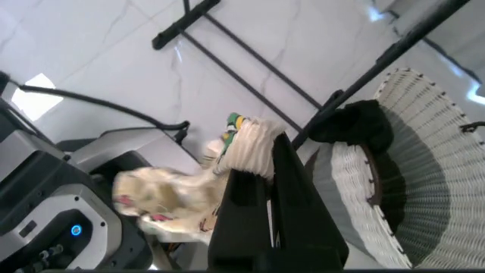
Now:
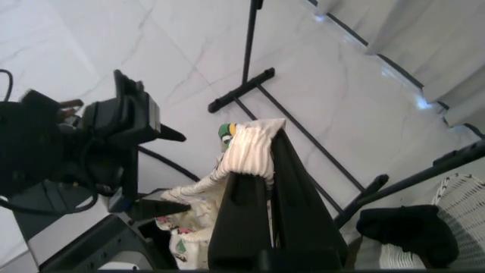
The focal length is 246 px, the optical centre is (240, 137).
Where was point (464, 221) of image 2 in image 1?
[405, 115]
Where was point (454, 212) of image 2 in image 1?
[397, 109]
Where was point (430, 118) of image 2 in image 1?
[382, 29]
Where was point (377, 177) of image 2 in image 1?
[332, 94]
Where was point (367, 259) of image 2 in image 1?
[322, 164]
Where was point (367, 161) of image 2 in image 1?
[322, 80]
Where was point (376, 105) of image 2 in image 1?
[329, 21]
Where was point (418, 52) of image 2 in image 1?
out of view
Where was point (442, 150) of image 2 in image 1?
hidden
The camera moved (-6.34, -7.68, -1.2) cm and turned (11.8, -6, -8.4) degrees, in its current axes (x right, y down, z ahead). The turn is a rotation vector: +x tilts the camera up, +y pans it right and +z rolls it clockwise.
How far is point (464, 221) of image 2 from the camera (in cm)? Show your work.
In image 1: (405, 115)
Lens distortion: too large to triangulate
Depth: about 67.0 cm
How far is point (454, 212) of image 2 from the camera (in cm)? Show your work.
In image 1: (397, 109)
Lens distortion: too large to triangulate
Depth: about 68.3 cm
